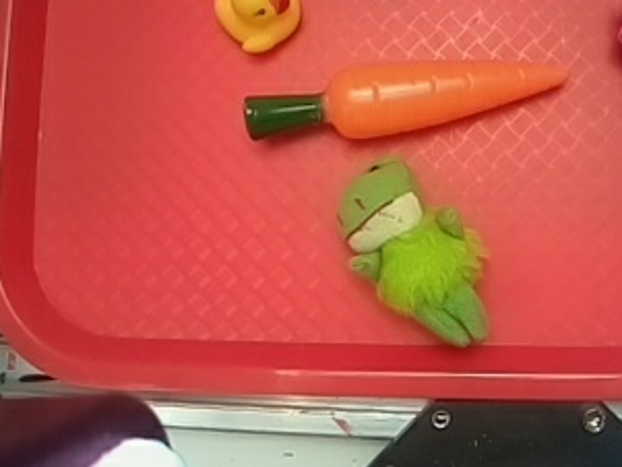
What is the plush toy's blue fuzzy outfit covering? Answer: Its body, but the fuzz is lime green, not blue
How far away does the green plush frog at (410, 251) sit from the point where this was shot? No need to be exact. Answer: Close to 253 mm.
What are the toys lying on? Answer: A red textured tray
Find the distance between the orange carrot at (410, 100) and the green plush frog at (410, 251). No need to be exact. Answer: ~62 mm
Distance of the orange carrot at (410, 100) from the lens? No need to be exact. Answer: Roughly 270 mm.
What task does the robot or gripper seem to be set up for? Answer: Probably picking up or sorting toys
